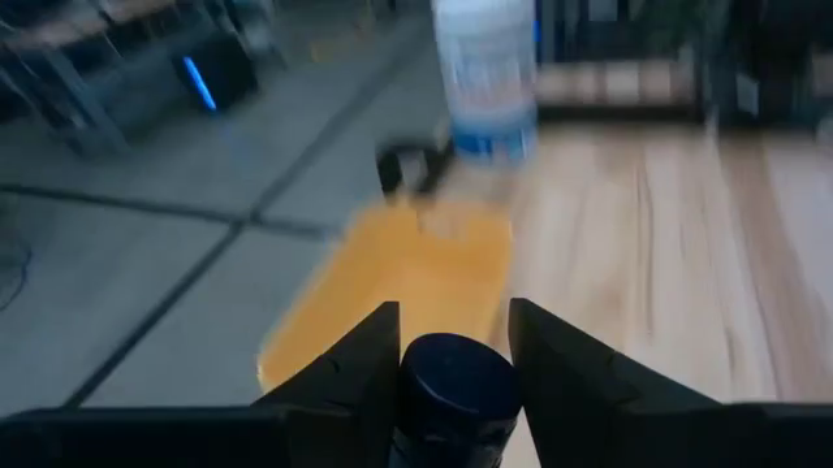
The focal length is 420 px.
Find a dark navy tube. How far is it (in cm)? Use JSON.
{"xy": [454, 391], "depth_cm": 8.4}
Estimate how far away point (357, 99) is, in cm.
305.9
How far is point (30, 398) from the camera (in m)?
1.57
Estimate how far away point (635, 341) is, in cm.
33.5
